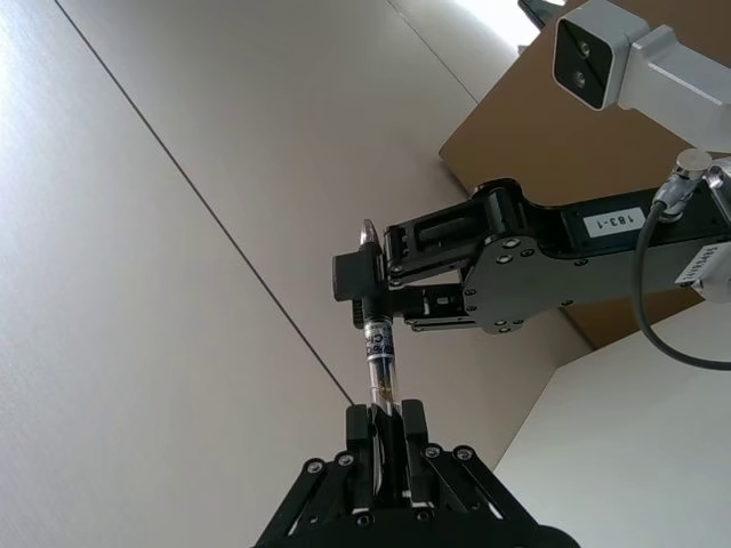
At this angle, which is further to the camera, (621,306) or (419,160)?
(419,160)

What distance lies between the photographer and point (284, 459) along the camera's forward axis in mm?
518

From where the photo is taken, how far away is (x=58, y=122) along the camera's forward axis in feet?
1.911

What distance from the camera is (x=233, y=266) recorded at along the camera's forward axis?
0.615m

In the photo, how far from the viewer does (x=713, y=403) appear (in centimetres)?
47.4

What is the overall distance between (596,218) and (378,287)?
0.310 ft

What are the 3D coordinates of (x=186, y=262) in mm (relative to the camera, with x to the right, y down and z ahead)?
(-234, -7, 582)

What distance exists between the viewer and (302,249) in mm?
691

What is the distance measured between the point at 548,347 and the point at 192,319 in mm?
662

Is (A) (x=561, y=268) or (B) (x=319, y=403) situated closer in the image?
(A) (x=561, y=268)

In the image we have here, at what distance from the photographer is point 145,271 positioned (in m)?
0.547

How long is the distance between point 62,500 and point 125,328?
0.570 ft

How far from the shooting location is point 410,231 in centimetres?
18.7

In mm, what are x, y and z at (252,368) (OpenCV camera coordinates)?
(-141, 125, 555)

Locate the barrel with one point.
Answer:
(379, 365)

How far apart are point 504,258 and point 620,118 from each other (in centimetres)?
71.5

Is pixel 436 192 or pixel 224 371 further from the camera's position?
pixel 436 192

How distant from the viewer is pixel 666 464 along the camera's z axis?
0.438 m
